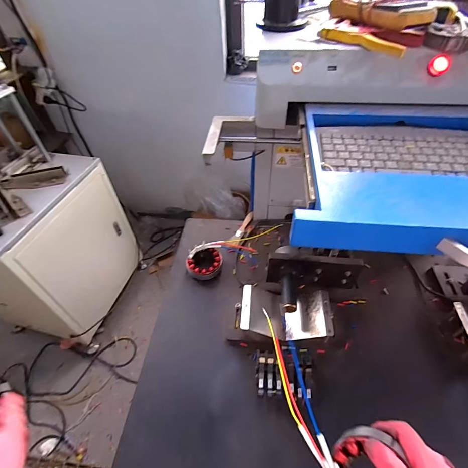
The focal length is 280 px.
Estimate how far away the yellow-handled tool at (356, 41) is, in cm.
48.4
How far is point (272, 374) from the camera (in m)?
0.52
